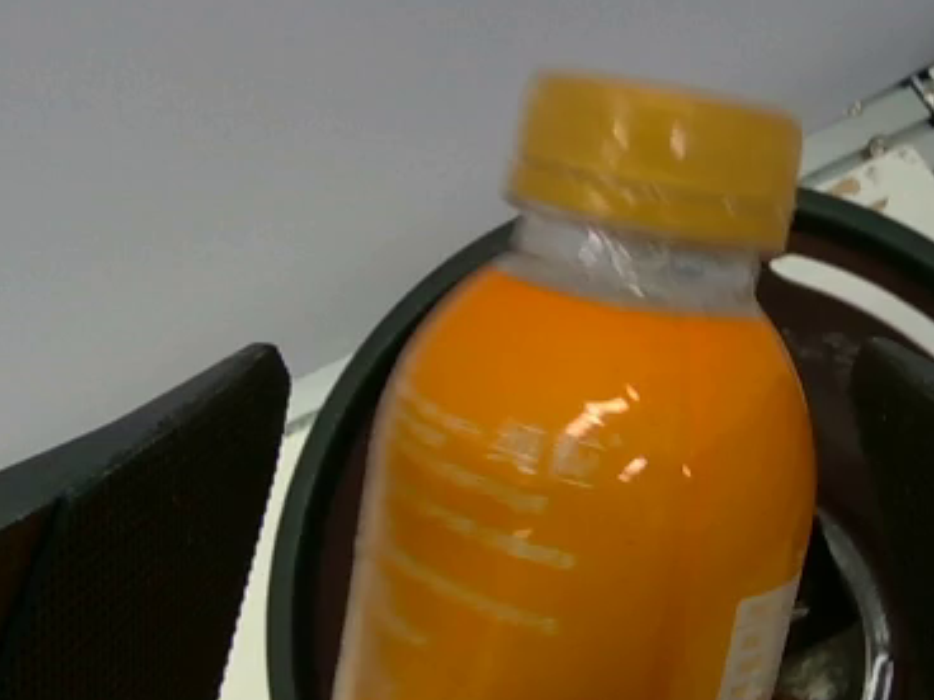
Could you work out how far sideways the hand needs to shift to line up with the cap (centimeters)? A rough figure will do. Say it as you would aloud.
right one centimetre
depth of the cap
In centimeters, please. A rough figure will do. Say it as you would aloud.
twelve centimetres
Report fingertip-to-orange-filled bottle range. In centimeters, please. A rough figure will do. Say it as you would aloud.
four centimetres
